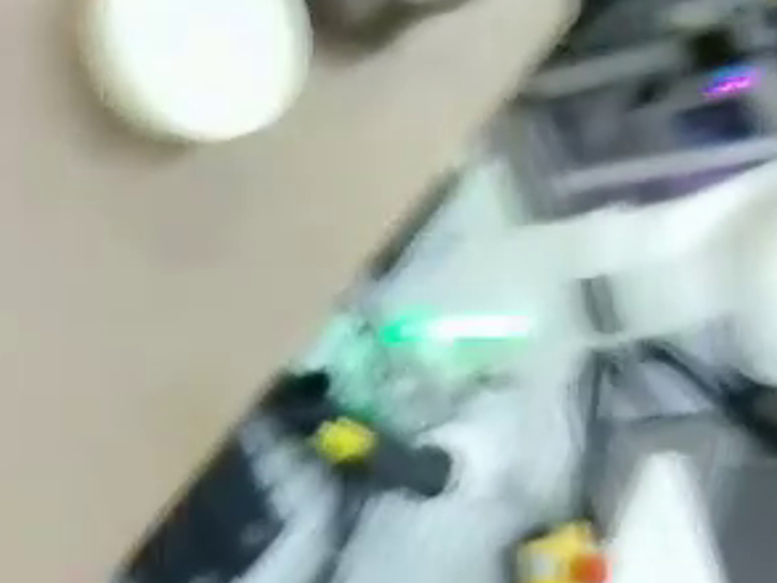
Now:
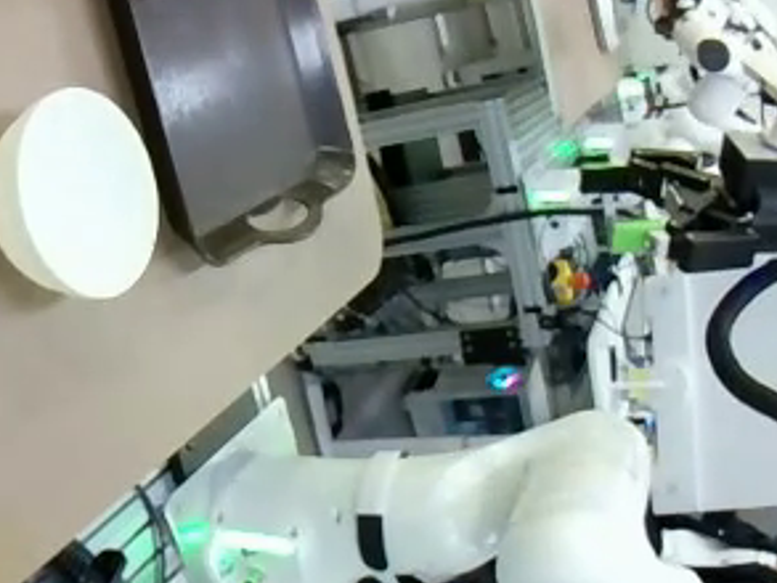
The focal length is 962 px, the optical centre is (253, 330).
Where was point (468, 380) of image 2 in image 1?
[696, 87]
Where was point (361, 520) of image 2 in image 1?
[587, 285]
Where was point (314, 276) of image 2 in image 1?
[490, 36]
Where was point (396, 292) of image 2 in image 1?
[606, 8]
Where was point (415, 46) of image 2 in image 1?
out of view
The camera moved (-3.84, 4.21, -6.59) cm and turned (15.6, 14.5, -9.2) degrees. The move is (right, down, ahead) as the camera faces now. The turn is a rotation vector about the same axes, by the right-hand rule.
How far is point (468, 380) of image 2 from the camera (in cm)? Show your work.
Same point in image 1: (696, 87)
Lens distortion: too large to triangulate
Depth: about 286.3 cm
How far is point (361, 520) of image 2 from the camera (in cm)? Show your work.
Same point in image 1: (587, 285)
Lens distortion: too large to triangulate
Depth: about 92.6 cm
